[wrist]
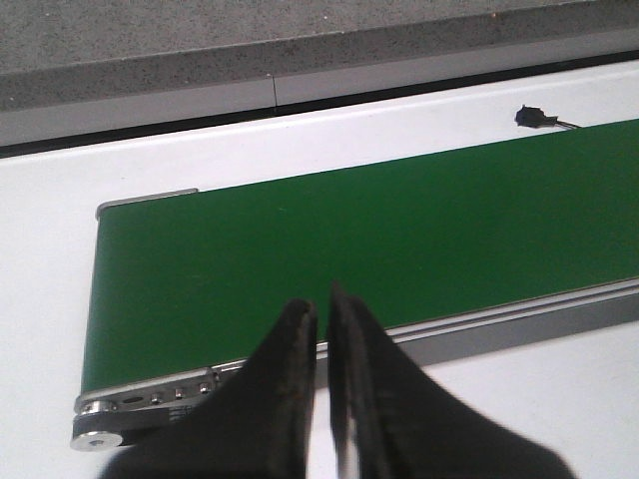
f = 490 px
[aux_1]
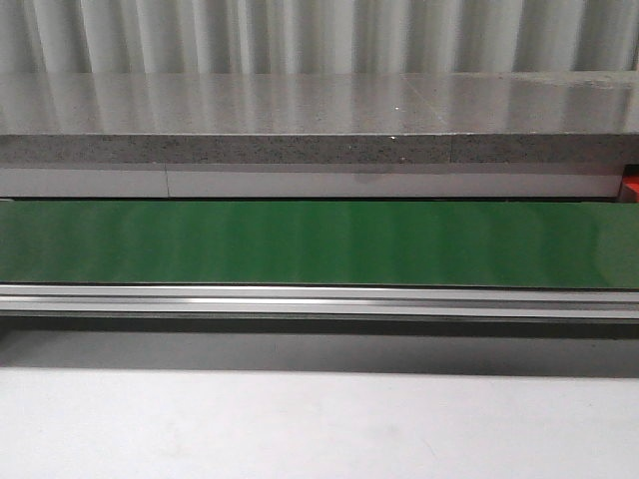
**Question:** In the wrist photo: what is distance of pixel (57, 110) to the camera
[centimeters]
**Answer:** Roughly 50.2 centimeters.

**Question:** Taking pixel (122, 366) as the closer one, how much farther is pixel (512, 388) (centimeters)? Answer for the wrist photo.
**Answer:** Roughly 5.4 centimeters.

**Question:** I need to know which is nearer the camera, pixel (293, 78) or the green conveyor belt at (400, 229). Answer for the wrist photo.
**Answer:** The green conveyor belt at (400, 229).

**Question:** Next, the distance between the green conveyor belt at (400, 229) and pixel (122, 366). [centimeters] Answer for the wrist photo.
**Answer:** Roughly 20.8 centimeters.

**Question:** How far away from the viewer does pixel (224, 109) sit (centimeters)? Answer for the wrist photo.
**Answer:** Roughly 54.8 centimeters.

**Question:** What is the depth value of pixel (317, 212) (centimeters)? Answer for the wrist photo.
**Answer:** Roughly 37.7 centimeters.

